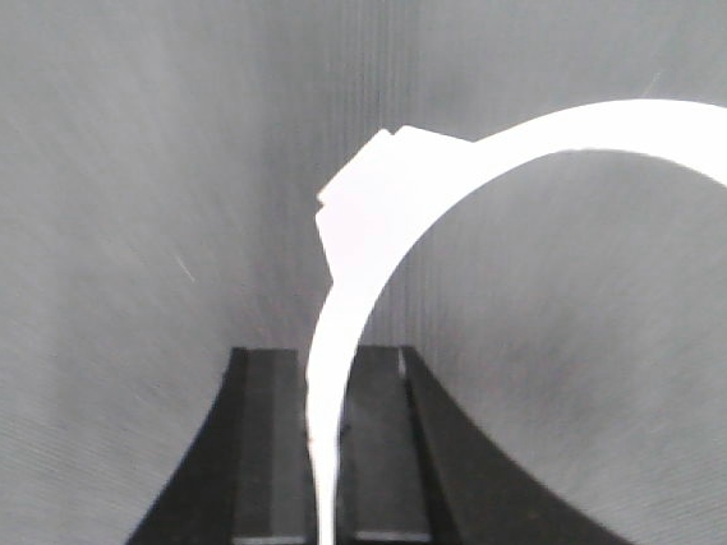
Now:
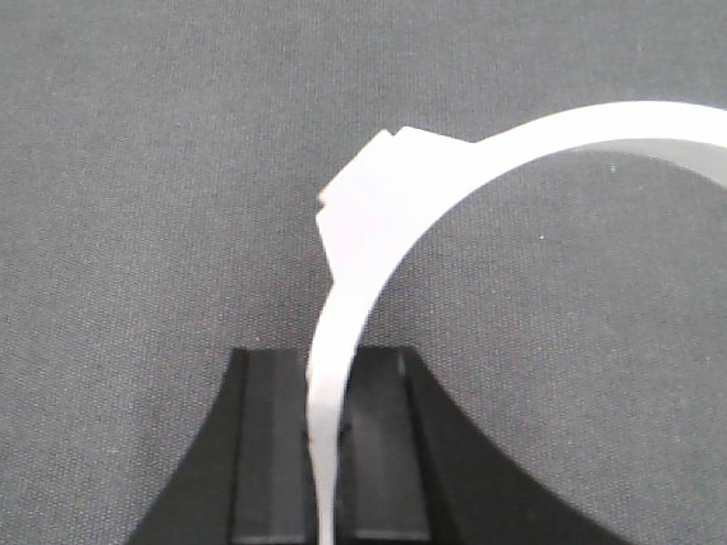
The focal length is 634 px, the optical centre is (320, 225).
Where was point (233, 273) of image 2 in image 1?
[123, 170]
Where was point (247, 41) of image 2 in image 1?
out of view
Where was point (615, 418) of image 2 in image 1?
[726, 389]
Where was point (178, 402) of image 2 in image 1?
[43, 379]
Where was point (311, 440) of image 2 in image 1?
moved
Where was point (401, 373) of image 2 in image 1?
on the gripper
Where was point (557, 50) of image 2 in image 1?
out of view
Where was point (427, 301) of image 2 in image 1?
hidden
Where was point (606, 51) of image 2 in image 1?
out of view
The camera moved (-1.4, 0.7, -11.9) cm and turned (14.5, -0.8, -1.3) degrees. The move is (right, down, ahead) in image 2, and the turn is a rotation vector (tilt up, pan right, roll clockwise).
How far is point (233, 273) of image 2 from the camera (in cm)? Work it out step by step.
In image 1: (123, 170)
Lens distortion: small
With the camera's turn undone = (123, 170) rotated by (-14.5, 0.8, 1.3) degrees = (130, 327)
Disparity in x = 130 - 233 = -103 px
Pixels from centre = 130 - 320 = -190 px
Depth = (focal length * move right - pixels from centre * move ahead) / disparity = (634 * (-1.4) - (-190) * (-11.9)) / (-103) = (-887.6 - 2261) / (-103) = -3148.6 / (-103) = 30.6 cm
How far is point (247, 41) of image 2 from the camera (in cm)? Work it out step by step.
In image 1: out of view, so can't triangulate
Depth ≈ 36.7 cm
